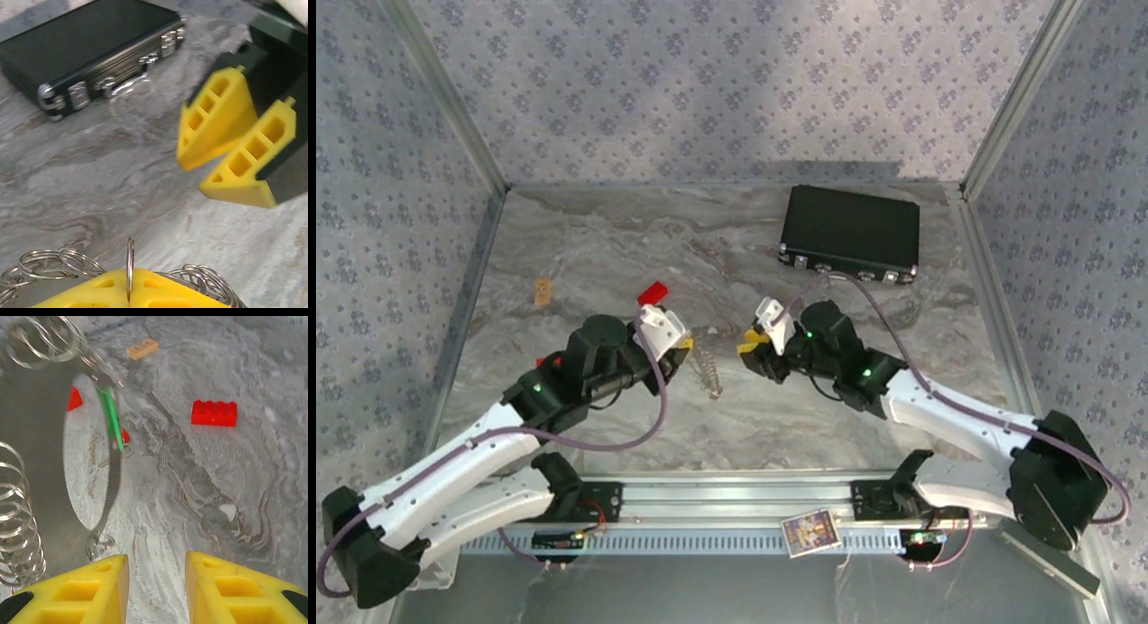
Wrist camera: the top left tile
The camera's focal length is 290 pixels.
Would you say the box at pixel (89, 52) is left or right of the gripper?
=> I'd say left.
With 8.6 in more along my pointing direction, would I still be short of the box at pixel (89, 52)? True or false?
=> true
